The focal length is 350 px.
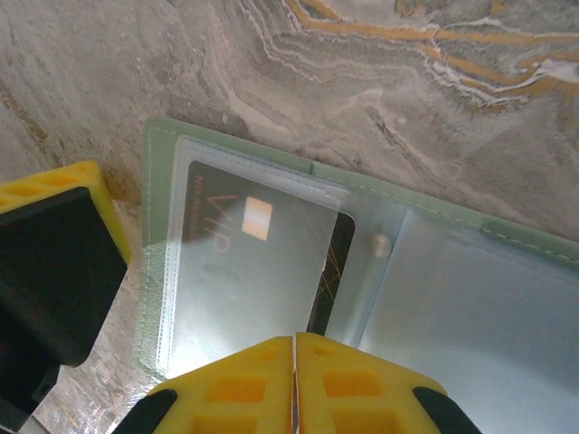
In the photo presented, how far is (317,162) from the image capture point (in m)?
0.098

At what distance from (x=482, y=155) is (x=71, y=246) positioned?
0.113m

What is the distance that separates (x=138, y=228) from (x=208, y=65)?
0.069 m

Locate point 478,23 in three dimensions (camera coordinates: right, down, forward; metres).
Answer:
(0.040, -0.041, 0.074)

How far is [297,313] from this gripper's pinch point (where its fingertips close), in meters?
0.019

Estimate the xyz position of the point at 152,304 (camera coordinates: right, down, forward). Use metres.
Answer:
(-0.057, 0.036, 0.146)

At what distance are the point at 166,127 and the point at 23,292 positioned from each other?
65mm

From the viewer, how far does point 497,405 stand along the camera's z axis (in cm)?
8.9

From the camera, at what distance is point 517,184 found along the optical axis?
0.077 meters

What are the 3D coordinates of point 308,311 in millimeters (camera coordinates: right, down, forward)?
(5, 29, 110)

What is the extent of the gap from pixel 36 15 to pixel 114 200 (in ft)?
0.262

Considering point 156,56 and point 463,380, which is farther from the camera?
point 156,56

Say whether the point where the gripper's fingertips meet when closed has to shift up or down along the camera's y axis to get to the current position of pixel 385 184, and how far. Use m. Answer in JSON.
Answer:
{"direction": "up", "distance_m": 0.044}

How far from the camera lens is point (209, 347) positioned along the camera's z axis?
0.441 ft

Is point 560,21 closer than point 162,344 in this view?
Yes

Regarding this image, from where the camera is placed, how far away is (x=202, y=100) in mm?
112

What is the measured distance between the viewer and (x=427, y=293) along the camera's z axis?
0.092 meters

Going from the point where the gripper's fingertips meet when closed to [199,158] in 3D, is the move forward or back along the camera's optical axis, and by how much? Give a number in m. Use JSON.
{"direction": "forward", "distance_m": 0.024}

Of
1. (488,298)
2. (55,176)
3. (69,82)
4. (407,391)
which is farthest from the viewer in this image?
(69,82)

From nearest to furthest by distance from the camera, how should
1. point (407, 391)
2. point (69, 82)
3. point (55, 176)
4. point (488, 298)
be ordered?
point (407, 391), point (488, 298), point (55, 176), point (69, 82)

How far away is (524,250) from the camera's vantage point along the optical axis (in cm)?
7.9

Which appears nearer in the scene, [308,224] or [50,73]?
[308,224]

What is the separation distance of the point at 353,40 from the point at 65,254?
0.099 m

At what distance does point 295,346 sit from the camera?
0.083 m

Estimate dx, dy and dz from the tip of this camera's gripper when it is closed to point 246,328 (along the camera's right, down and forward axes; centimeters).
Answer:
(-1.7, 0.4, 3.0)

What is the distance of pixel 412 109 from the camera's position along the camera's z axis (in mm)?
84

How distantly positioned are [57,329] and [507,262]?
0.123 meters
